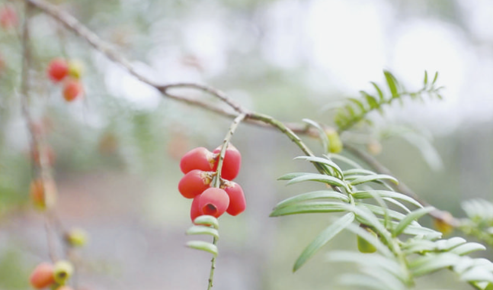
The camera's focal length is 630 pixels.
Can you estimate how far the plant stem at (225, 147) is from the berry cluster at (202, 181)? I need it in cm.
=> Straight-line distance, the berry cluster at (202, 181) to the plant stem at (225, 147): 1.5 cm.
Can you estimate how far the green needle leaf at (313, 197) is from point (226, 177)? I need it in cm.
=> Straight-line distance, point (226, 177) to the green needle leaf at (313, 197): 3.5 cm.
How much distance separates the camera from the plant stem at (225, 147)? I need it in cm.
=> The distance from the camera to the plant stem at (225, 147) is 19.0 cm.
depth of the berry cluster at (202, 181)
I need it in cm.
=> The camera's distance to the berry cluster at (202, 181) comes out to 19.8 cm.
Depth estimate for the green needle leaf at (313, 197), please. I need it in cm.
=> From where the picture was taken, the green needle leaf at (313, 197) is about 18.1 cm away.
How far does the camera sit from the red berry at (229, 163)? I need it in cm.
=> Judging by eye, the red berry at (229, 163) is 20.1 cm from the camera.
